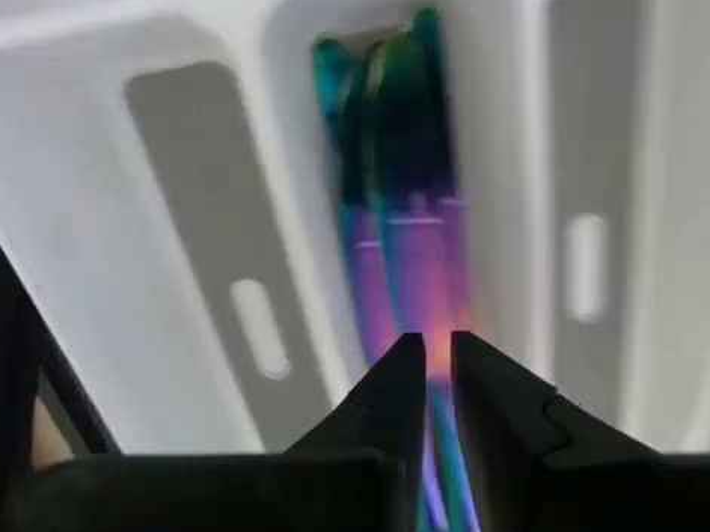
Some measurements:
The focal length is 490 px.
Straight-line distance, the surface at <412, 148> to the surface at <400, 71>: 0.02 m.
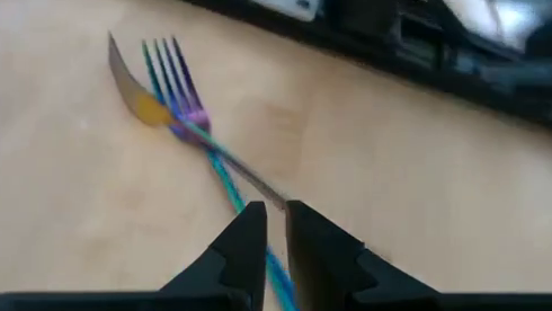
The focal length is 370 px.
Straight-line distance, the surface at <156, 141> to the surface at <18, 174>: 0.07 m.
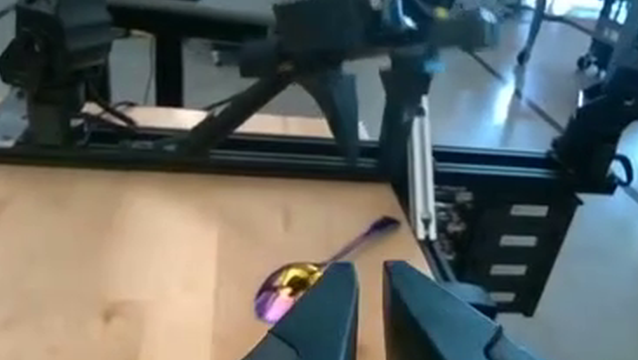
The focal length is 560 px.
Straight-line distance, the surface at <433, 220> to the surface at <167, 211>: 0.26 m.
